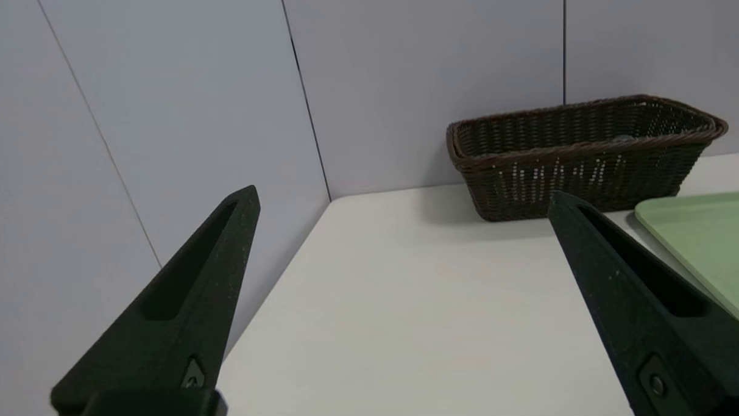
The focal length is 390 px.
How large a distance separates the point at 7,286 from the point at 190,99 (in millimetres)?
218

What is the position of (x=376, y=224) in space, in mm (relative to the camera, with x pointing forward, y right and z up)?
(584, 10, -25)

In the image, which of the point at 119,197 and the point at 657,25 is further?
the point at 657,25

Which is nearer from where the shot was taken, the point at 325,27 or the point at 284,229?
the point at 284,229

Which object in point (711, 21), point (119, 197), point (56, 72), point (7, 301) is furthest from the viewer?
point (711, 21)

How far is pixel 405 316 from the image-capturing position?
378 mm

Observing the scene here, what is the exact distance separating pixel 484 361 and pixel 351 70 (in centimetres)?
48.1

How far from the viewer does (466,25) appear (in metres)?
0.57

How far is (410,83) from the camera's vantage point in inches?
24.42

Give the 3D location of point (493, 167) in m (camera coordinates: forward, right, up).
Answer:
(0.453, 0.144, 0.047)

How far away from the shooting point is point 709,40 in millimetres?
530

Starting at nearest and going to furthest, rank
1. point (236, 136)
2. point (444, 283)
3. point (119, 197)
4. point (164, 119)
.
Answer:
point (119, 197) → point (164, 119) → point (444, 283) → point (236, 136)

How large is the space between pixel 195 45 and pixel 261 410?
1.112 feet

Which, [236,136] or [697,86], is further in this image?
[697,86]

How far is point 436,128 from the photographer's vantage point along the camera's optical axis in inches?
25.33

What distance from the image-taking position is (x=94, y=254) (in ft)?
0.87

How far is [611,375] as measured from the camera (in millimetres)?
272

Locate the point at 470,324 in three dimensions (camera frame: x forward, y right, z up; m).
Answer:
(0.351, 0.091, -0.104)

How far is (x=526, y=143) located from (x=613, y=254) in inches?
22.06

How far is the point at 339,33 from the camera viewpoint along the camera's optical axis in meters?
0.60

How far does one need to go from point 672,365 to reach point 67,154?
31.6 cm

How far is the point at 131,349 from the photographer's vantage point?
0.220 ft

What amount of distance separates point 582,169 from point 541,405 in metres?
0.28
